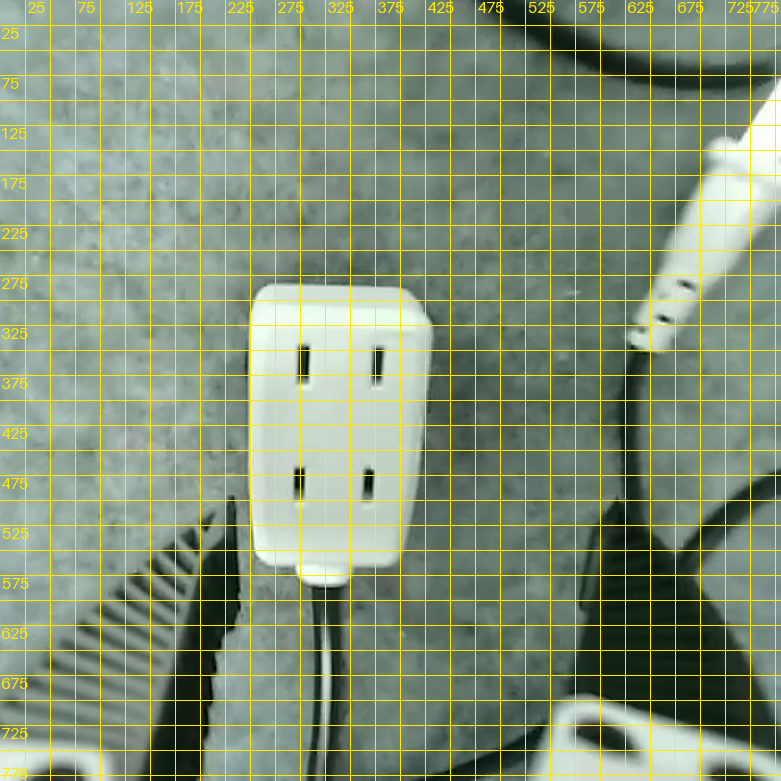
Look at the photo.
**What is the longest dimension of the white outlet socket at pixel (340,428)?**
48 millimeters

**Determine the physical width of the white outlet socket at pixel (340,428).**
26 millimeters

